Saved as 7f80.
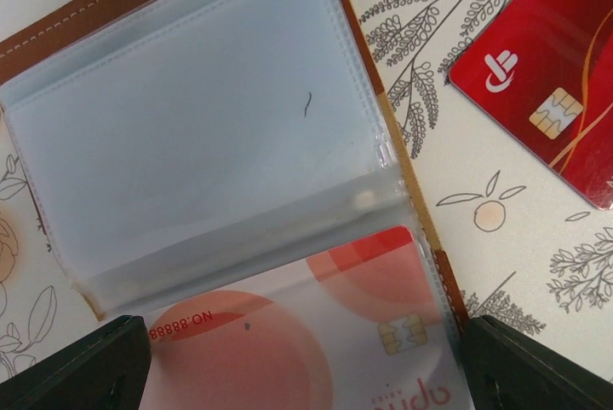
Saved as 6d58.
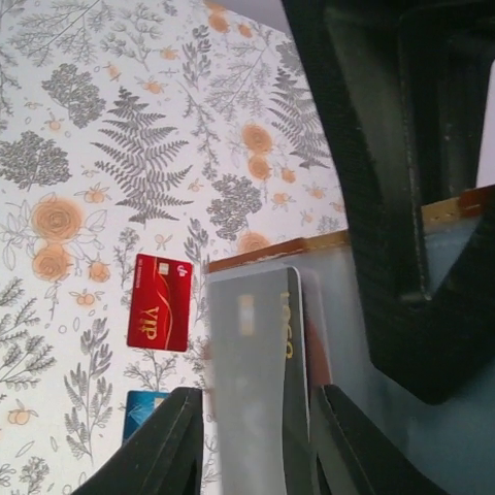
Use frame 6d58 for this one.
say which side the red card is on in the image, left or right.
left
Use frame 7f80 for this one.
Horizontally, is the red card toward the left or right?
right
